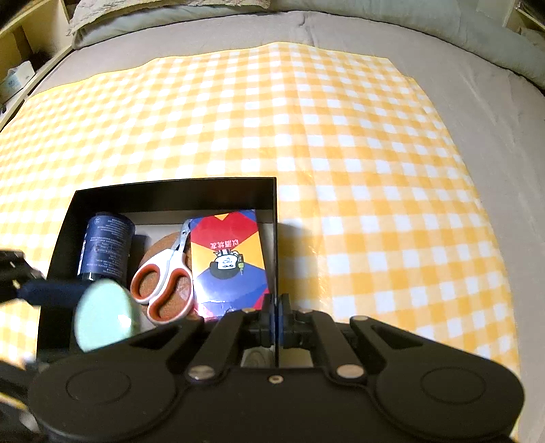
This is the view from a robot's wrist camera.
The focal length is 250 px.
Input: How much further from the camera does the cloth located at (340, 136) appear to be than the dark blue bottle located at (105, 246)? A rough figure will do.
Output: Approximately 0.11 m
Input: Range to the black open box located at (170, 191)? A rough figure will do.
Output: Approximately 0.19 m
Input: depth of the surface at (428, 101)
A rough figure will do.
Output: Approximately 0.36 m
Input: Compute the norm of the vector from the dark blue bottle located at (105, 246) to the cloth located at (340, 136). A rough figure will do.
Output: Approximately 0.29 m
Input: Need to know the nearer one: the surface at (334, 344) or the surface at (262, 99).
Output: The surface at (334, 344)
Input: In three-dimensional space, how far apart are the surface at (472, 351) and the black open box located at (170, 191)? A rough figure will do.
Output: Approximately 0.33 m
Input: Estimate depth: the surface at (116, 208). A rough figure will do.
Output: Approximately 0.21 m
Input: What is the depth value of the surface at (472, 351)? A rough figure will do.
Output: Approximately 0.18 m
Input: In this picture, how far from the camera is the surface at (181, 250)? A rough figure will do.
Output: Approximately 0.21 m
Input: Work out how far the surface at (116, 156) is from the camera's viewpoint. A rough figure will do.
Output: Approximately 0.29 m
